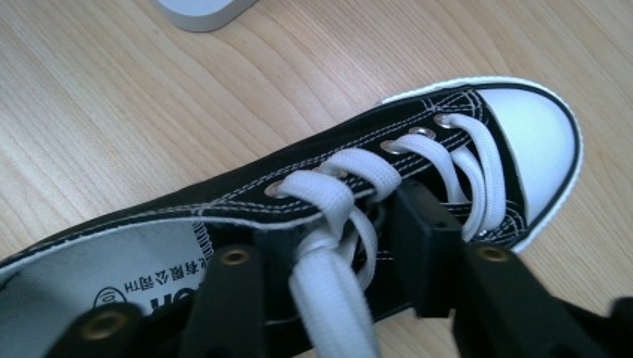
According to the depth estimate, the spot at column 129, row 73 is 156 mm from the camera.
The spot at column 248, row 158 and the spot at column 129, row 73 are 71 mm apart.
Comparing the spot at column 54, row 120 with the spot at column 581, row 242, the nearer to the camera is the spot at column 54, row 120.
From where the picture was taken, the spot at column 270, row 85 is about 167 mm away.
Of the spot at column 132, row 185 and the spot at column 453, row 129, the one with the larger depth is the spot at column 132, row 185.
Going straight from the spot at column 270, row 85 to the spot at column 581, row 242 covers 194 mm.
